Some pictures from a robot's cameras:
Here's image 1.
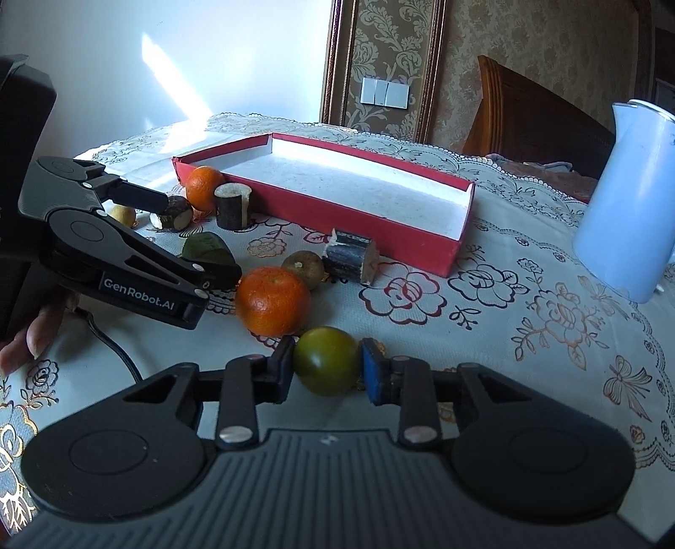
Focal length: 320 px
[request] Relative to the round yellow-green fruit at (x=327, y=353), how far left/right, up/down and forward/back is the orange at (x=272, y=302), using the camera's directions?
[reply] Left: 3 cm, then up: 2 cm, then forward: 4 cm
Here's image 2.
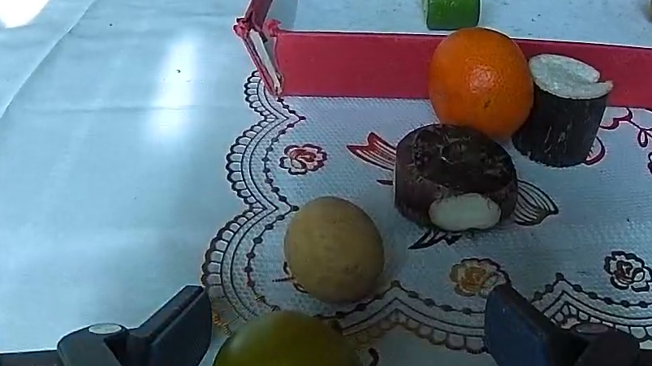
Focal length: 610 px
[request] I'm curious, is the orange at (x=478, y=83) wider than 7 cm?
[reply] No
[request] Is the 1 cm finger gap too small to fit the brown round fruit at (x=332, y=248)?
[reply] Yes
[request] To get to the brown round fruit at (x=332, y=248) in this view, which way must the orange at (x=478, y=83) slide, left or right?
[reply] Left
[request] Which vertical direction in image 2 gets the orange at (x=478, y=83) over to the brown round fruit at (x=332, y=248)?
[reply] Down
